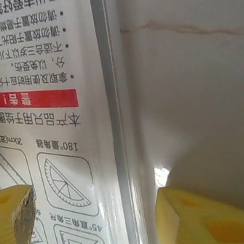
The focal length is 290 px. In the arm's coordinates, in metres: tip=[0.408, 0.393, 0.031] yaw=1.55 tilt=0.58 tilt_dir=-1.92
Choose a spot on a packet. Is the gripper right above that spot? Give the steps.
Packet: pixel (28, 67)
Going straight down, the gripper lands at: (105, 188)
Offset right in the picture ≈ -0.031 m
Offset up in the picture ≈ 0.039 m
Picture right, in the arm's axes = (cos(yaw), sin(yaw)) = (cos(1.55), sin(1.55)) = (0.021, 1.000)
Picture up, in the arm's axes = (-sin(yaw), cos(yaw)) = (-1.000, 0.021)
Move = offset right × picture right + offset up × picture up = -0.031 × (0.021, 1.000) + 0.039 × (-1.000, 0.021) = (-0.040, -0.030) m
Goal = tip + move = (0.408, 0.393) + (-0.040, -0.030) = (0.368, 0.363) m
Length of the move = √((-0.040)² + (-0.030)²) = 0.050 m
Lined up (within 0.02 m)? 0.050 ≥ 0.02, so no
